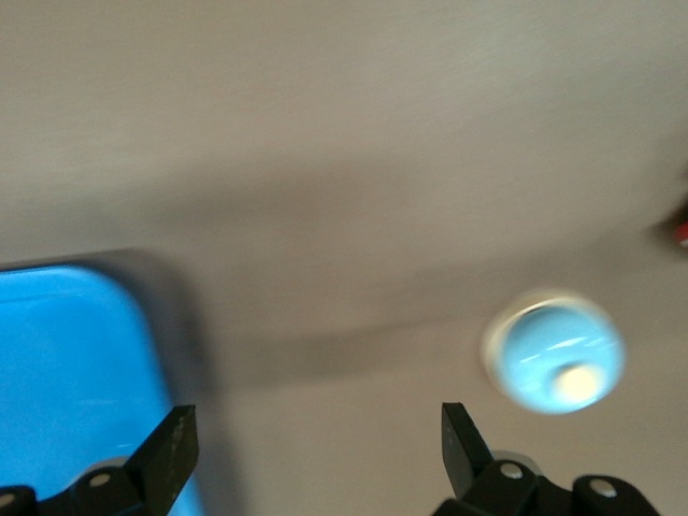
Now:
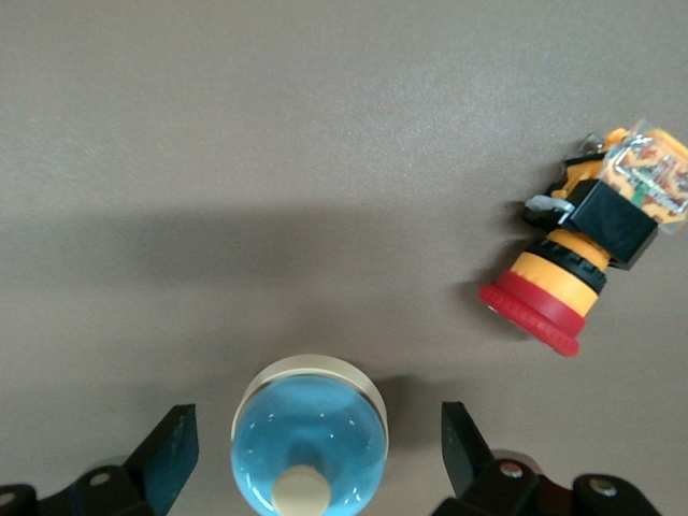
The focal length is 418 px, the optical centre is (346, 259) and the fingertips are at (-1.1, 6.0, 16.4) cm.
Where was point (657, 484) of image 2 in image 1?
out of view
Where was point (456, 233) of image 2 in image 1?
[652, 187]
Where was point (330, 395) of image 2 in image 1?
[578, 324]
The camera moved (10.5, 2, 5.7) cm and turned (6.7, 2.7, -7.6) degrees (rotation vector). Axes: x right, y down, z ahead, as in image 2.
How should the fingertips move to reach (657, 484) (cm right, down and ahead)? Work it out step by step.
Same point in image 1: out of view, so can't triangulate
Depth by eye ≈ 17.7 cm
Right of the camera = (x − centre x) × depth ÷ focal length = (657 − 346) × 17.7 ÷ 418 = 13.2 cm
Down from the camera = (y − centre y) × depth ÷ focal length = (484 − 259) × 17.7 ÷ 418 = 9.5 cm
Offset = (right, down, depth) − fingertips = (13.2, 9.5, 17.7) − (-1.1, 6.0, 16.4) = (14.3, 3.5, 1.3) cm
Between the fingers? no
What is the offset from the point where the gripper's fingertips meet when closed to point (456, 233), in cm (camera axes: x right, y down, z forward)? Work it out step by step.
Same point in image 1: (652, 187)
Lens distortion: small
Without the rotation = (652, 187) rotated by (-6.7, -2.7, 7.6) degrees = (624, 276)
Shift in x = 624 − 456 = 168 px
Pixels from centre = 624 − 346 = 278 px
Depth = (focal length × move right − pixels from centre × move ahead) ÷ shift = (418 × 10.5 − 278 × 5.7) ÷ 168 = (4389 − 1584.6) ÷ 168 = 2804.4 ÷ 168 = 16.7 cm
Right of the camera = (x − centre x) × depth ÷ focal length = (456 − 346) × 16.7 ÷ 418 = 4.4 cm
Down from the camera = (y − centre y) × depth ÷ focal length = (233 − 259) × 16.7 ÷ 418 = -1.0 cm
Offset = (right, down, depth) − fingertips = (4.4, -1.0, 16.7) − (-1.1, 6.0, 16.4) = (5.5, -7.0, 0.3) cm
Between the fingers? no
